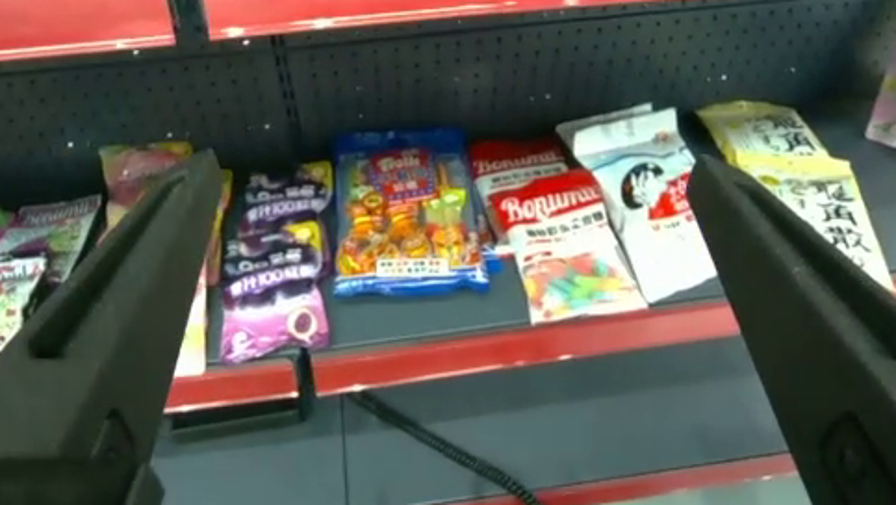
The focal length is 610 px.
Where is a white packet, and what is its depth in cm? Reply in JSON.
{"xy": [629, 151], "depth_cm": 71.2}
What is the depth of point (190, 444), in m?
0.915
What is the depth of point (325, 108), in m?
0.735
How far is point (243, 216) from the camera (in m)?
0.707
